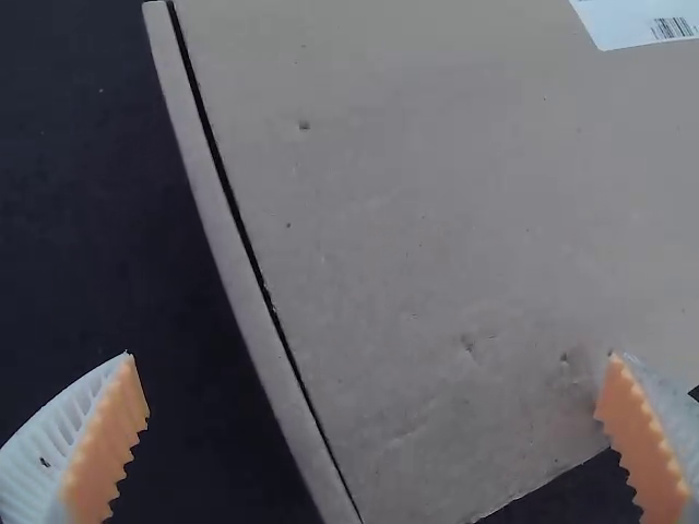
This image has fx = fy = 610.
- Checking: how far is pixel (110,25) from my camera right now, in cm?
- 20.9 cm
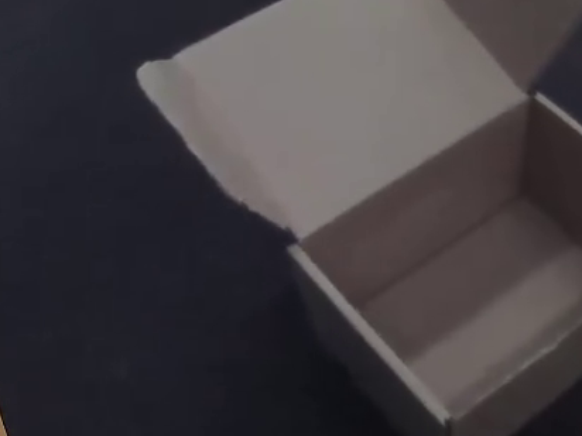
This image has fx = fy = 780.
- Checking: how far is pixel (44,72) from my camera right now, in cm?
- 68.5 cm
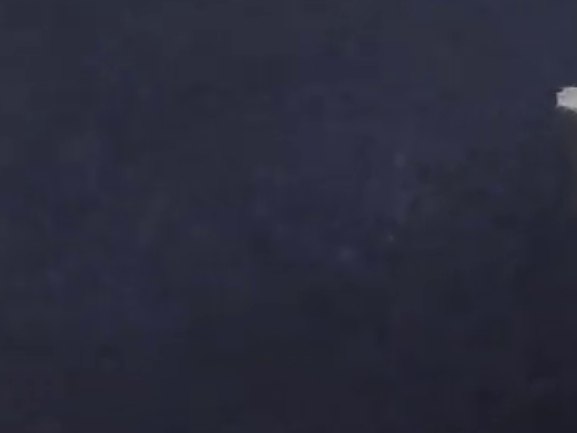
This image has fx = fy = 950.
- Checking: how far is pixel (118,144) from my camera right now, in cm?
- 34.5 cm
